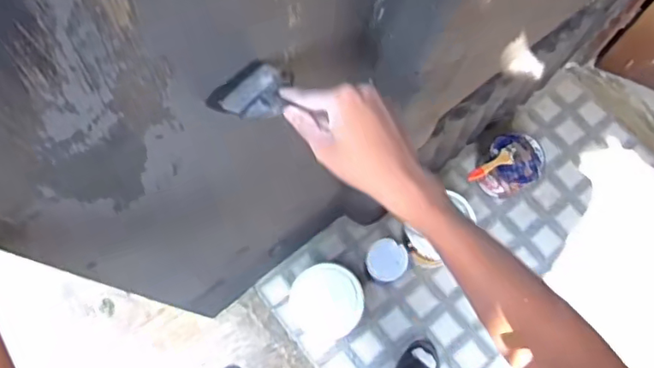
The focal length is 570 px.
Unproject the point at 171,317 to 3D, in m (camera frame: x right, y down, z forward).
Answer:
(-0.443, 0.380, 1.620)

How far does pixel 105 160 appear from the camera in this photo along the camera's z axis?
55.0 cm

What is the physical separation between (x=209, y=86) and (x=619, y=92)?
5.745ft

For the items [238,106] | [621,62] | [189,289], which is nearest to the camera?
[238,106]

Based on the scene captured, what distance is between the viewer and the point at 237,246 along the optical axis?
121.2cm

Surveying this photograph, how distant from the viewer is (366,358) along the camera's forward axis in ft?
5.248

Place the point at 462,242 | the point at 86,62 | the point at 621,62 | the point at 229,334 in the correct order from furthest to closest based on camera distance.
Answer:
the point at 621,62, the point at 229,334, the point at 462,242, the point at 86,62

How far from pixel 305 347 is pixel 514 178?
741 millimetres

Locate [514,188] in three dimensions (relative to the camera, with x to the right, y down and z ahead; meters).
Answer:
(0.528, 0.013, 1.602)

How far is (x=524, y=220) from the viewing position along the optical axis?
1735mm

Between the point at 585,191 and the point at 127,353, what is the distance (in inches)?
57.97

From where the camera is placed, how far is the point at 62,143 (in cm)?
47.7

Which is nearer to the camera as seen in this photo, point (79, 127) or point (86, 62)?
point (86, 62)

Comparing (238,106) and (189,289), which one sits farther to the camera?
(189,289)

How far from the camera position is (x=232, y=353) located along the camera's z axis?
161.5 centimetres

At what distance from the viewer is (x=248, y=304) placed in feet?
5.347

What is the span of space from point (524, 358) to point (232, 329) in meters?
1.256

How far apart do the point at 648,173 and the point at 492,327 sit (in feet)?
5.192

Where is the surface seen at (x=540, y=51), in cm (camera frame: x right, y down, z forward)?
(52.6, -32.6, 140.0)

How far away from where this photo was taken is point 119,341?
1.618 metres

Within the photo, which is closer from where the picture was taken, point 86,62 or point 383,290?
point 86,62

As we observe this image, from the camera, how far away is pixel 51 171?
0.496 m

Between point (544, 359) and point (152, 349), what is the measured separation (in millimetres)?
1386
